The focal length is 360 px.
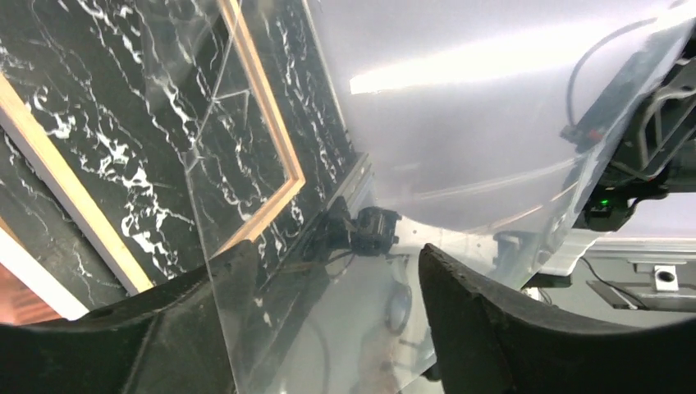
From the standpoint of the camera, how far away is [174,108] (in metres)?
0.428

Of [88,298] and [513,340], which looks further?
[88,298]

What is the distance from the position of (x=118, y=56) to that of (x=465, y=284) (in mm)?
424

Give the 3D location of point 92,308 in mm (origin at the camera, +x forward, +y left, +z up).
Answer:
(336, 239, -103)

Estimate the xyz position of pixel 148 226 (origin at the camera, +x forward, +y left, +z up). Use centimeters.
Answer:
(39.1, 21.4, -2.9)

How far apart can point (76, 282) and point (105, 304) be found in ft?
0.119

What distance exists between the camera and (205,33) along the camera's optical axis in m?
0.478

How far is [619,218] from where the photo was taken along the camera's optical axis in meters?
0.408

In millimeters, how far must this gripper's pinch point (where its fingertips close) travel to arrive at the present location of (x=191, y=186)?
345

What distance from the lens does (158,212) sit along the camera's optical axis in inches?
15.87

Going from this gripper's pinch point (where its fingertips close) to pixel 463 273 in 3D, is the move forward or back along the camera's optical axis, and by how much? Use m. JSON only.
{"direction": "back", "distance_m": 0.049}

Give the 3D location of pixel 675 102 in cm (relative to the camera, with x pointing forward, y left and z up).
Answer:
(27.5, -26.3, 7.7)

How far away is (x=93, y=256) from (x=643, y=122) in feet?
1.603

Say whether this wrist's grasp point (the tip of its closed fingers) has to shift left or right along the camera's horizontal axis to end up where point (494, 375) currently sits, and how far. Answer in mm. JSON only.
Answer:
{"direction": "right", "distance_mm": 32}

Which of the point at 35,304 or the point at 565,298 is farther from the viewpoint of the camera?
the point at 565,298

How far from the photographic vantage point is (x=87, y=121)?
0.341 metres

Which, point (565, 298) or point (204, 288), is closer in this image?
point (204, 288)

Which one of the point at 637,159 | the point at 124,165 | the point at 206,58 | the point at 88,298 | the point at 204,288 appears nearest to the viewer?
the point at 204,288

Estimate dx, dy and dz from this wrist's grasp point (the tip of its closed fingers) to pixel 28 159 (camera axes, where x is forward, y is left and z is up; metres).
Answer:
(0.146, 0.262, 0.052)

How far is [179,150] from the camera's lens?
0.431 metres

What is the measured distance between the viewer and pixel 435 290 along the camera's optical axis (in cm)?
11.0

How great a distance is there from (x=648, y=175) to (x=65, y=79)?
1.699 ft

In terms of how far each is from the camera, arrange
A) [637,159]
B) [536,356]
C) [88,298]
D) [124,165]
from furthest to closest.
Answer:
[124,165] → [88,298] → [637,159] → [536,356]

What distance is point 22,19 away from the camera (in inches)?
11.82

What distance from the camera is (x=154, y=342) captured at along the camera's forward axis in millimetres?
63

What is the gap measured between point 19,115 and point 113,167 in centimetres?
9.0

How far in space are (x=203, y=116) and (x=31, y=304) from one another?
27.6cm
